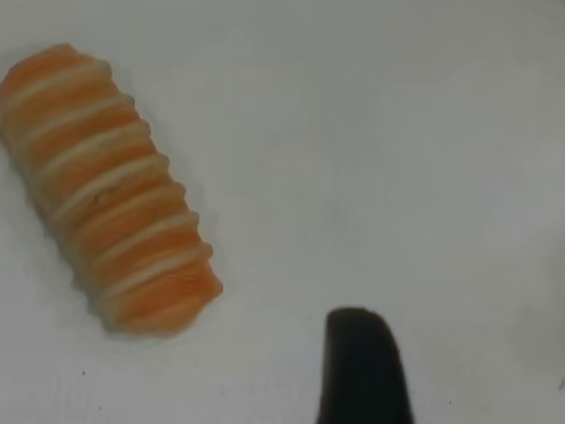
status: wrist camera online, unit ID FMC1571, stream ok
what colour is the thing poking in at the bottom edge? black
So which is further, point (471,45) or point (92,363)? That's point (471,45).
How far does the camera sit from point (392,334)? Give it in meters. It's about 0.483 metres away.
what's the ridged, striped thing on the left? It looks like a long piece of bread or pastry, possibly a toy one.
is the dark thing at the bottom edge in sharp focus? no, it's blurry
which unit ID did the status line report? FMC1571
